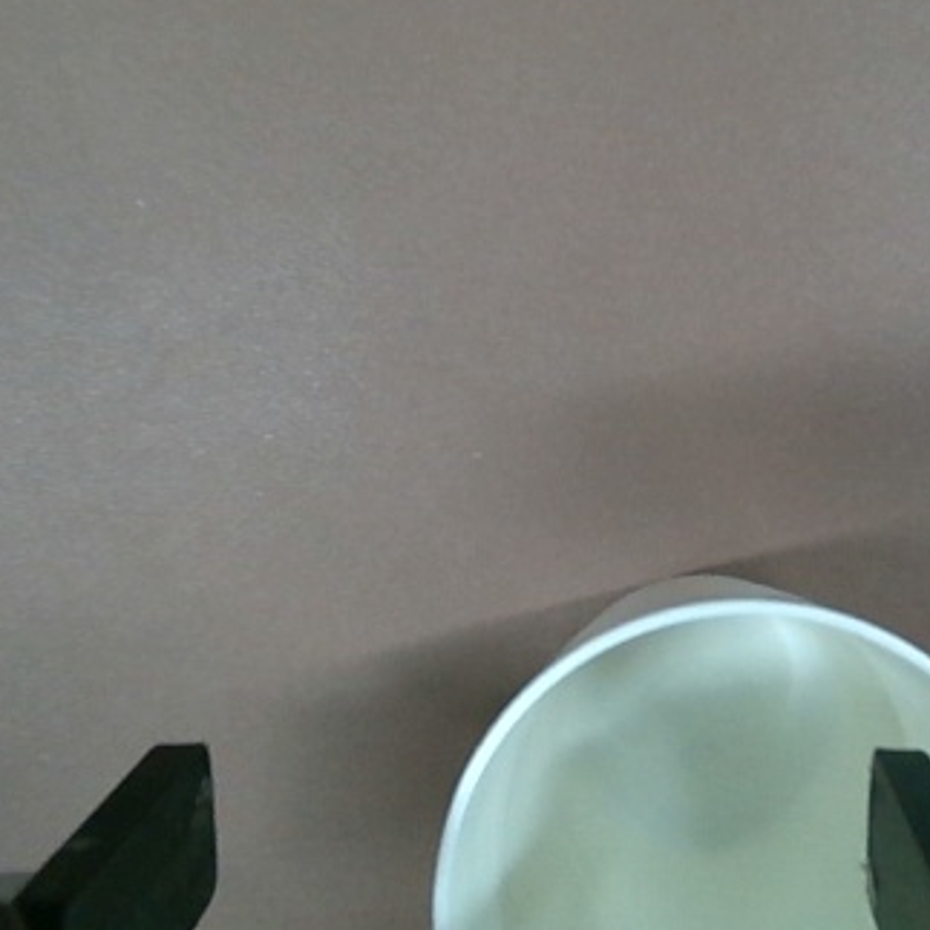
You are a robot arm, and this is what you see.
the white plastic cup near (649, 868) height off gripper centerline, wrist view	down 1 inch
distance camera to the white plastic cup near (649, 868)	8 inches
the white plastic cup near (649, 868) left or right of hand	right
